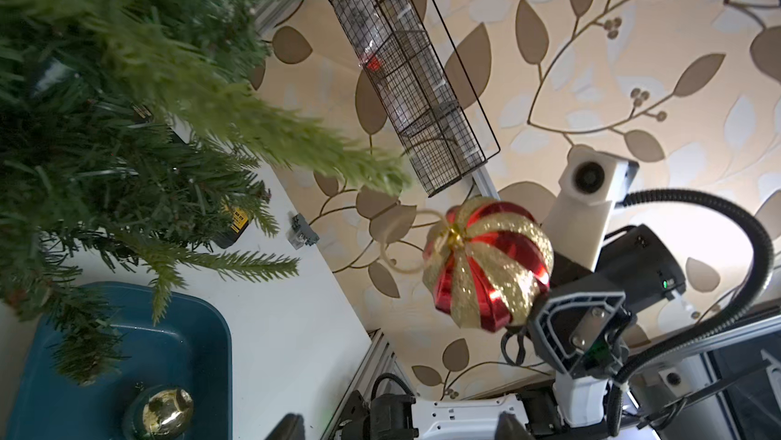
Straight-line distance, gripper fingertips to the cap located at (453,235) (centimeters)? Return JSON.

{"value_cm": 9.7}

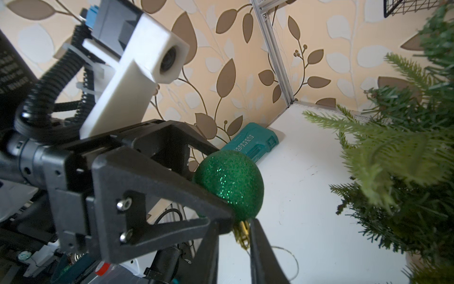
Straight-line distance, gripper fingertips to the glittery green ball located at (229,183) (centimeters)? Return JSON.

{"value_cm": 2.9}

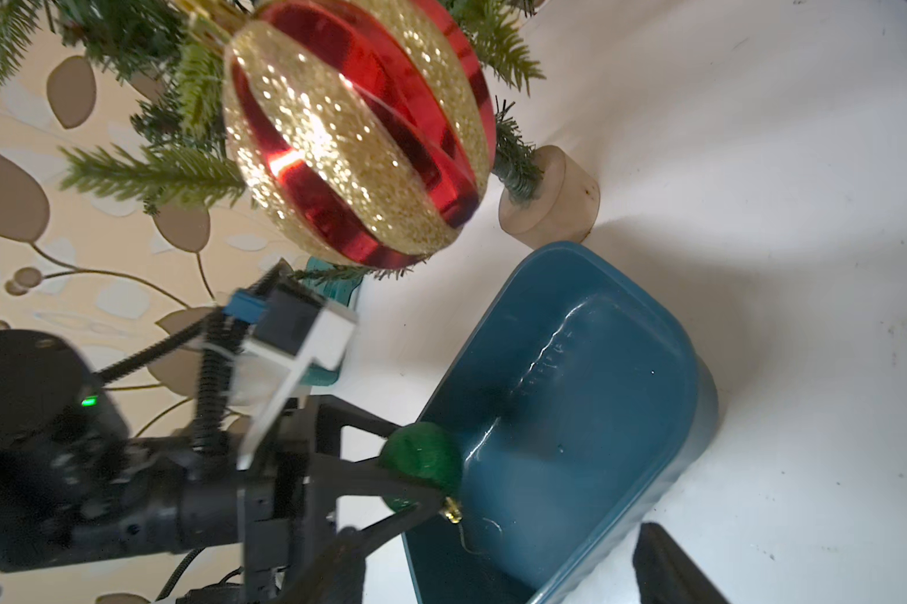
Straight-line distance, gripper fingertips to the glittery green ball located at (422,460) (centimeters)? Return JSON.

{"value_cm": 18.4}

